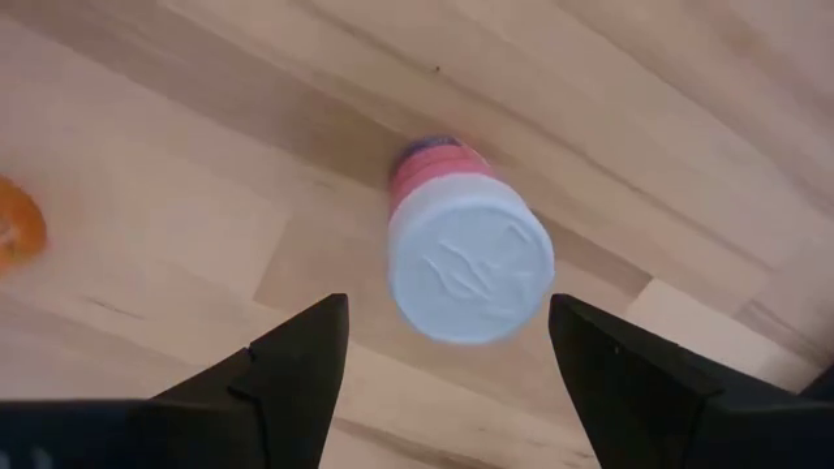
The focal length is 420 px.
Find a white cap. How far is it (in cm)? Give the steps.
Position in the image: (471, 248)
Endpoints: (471, 175), (471, 343)
Size in pixels = 343 − 175 = 168 px
Actual size ≈ 4.0 cm
Depth = focal length × actual size / size in pixels = 420 × 4.0 / 168 = 10.0 cm
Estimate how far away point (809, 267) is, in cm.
19.5
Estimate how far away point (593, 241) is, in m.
0.184
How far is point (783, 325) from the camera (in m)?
0.207
